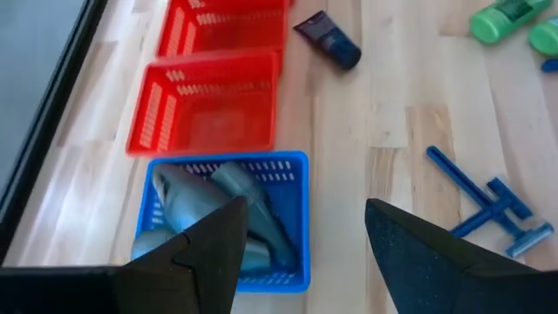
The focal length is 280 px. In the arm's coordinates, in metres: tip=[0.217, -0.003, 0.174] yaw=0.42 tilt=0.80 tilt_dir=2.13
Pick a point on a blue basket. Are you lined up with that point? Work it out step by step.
Blue basket: at (292, 217)
Going straight down, the gripper lands at: (321, 261)
Gap right in the picture: about -0.026 m
Gap up in the picture: about 0.042 m
Picture right, in the arm's axes = (cos(yaw), sin(yaw)) = (cos(0.42), sin(0.42)) = (0.913, 0.408)
Picture up, in the arm's axes = (-sin(yaw), cos(yaw)) = (-0.408, 0.913)
Move = gap right * picture right + gap up * picture up = -0.026 * (0.913, 0.408) + 0.042 * (-0.408, 0.913) = (-0.041, 0.028) m
Goal = tip + move = (0.217, -0.003) + (-0.041, 0.028) = (0.176, 0.025) m
Distance to move = sqrt((-0.041)^2 + 0.028^2) = 0.050 m
Lined up (within 0.02 m)? 0.050 >= 0.02, so no
